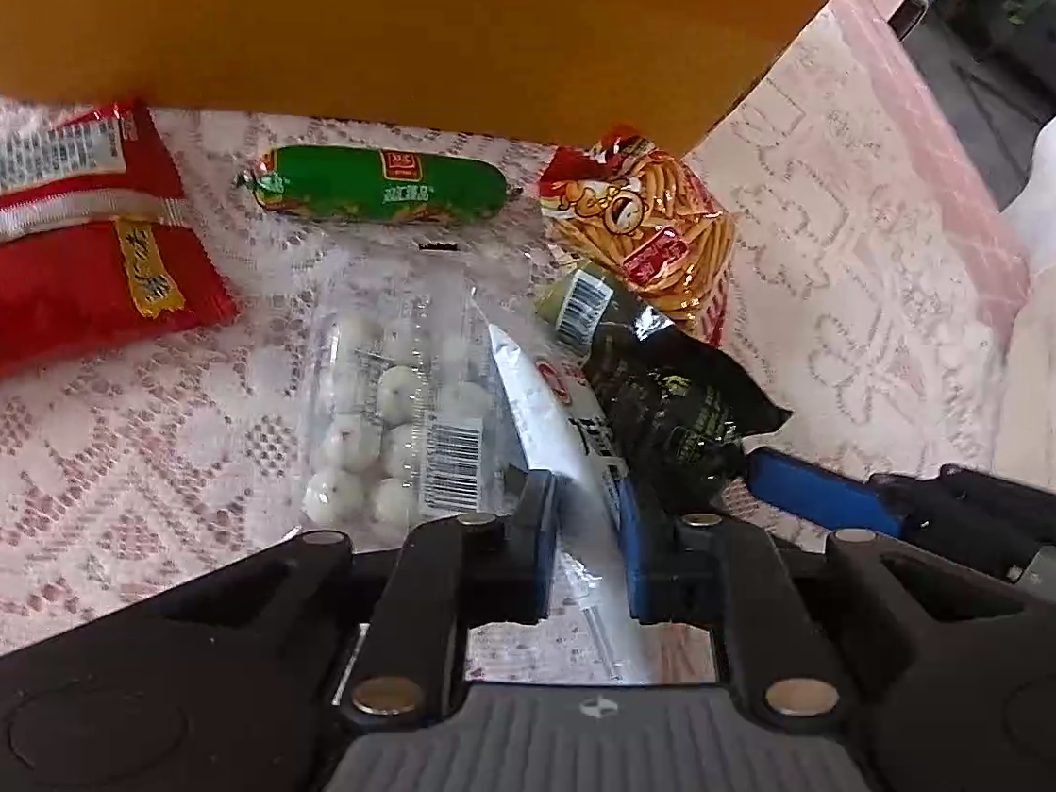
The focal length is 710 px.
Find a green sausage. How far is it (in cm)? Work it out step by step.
Pixel: (378, 182)
Opposite edges: (373, 222), (375, 148)
Span in the image = sqrt((375 - 373)^2 + (222 - 148)^2) = 74 px
True span: about 2.3 cm
Distance = focal length * true span / span in the image = 710 * 2.3 / 74 = 22.1 cm
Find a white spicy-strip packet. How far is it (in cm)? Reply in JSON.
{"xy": [555, 422], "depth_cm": 14.7}
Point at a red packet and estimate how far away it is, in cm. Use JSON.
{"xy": [21, 280], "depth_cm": 13.3}
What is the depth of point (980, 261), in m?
0.449
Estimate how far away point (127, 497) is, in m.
0.147
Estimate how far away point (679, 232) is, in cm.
22.0
